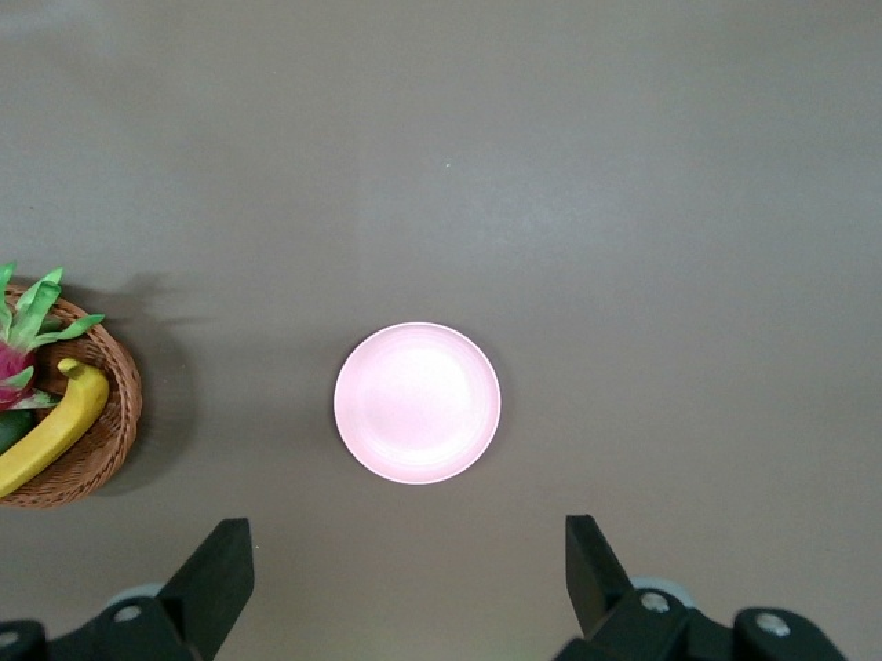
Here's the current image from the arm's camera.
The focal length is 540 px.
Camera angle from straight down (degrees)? 7
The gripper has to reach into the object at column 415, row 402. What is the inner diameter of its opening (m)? 0.180
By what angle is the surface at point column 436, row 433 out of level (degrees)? 1
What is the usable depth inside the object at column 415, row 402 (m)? 0.012
